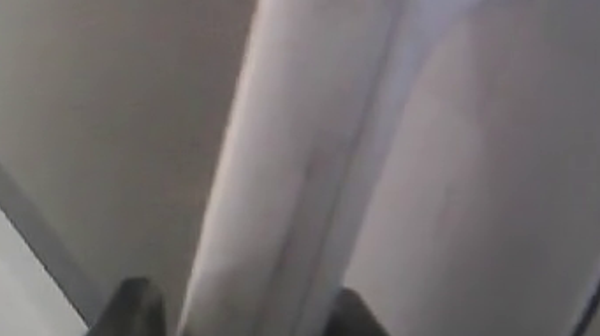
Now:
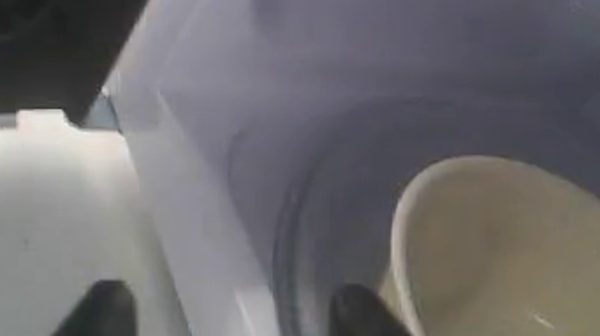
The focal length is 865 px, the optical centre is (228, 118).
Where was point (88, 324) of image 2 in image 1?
on the gripper
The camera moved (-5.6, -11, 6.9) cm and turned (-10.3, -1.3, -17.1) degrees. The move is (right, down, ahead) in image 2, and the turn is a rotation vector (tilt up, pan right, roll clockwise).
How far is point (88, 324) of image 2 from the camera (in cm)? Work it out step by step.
Same point in image 1: it moves with the camera, so can't triangulate
Depth ≈ 10.1 cm
